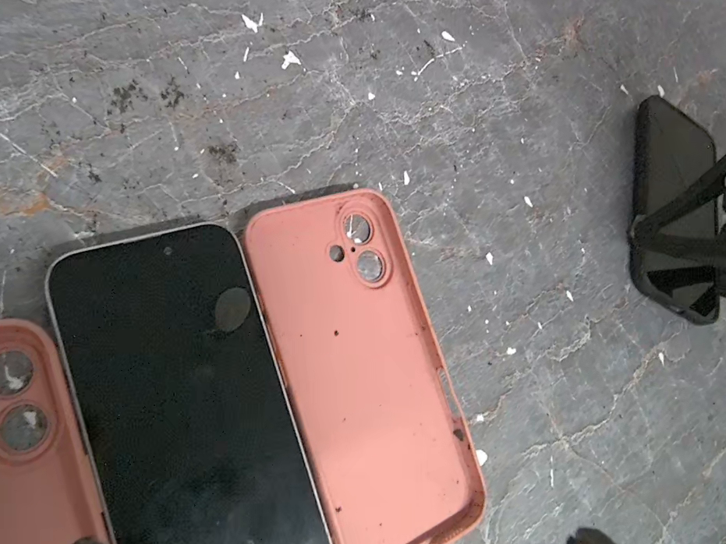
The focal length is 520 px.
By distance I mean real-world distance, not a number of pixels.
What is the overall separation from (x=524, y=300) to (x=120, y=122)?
0.218m

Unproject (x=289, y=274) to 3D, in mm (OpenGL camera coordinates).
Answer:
(-32, -1, -226)

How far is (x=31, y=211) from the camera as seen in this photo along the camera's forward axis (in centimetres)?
18.7

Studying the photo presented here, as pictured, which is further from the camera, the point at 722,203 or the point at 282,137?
the point at 722,203

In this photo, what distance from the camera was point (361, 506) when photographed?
0.709ft

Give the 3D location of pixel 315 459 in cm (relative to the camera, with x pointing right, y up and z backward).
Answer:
(-2.0, -7.1, -21.2)

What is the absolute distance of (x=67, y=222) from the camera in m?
0.192

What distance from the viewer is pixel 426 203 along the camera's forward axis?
0.913 feet

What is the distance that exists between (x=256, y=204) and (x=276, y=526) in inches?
4.89

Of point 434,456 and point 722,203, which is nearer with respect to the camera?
point 434,456

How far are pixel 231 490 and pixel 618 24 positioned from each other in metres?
0.423

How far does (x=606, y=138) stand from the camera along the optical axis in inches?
14.57

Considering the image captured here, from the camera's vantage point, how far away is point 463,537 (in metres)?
0.237

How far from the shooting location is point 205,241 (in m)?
0.205

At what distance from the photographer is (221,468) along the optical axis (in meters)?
0.189

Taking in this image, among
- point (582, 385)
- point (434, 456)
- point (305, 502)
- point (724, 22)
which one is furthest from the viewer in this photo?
point (724, 22)

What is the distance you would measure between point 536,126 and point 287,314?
210mm

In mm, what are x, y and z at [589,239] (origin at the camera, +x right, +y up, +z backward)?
(140, 19, -333)

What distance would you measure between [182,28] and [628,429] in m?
0.307

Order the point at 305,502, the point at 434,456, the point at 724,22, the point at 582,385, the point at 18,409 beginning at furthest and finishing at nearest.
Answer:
the point at 724,22
the point at 582,385
the point at 434,456
the point at 305,502
the point at 18,409

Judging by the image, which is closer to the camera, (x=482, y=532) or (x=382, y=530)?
(x=382, y=530)

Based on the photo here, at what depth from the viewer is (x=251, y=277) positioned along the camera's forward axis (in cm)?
21.5

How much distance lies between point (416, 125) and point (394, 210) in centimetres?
5.3
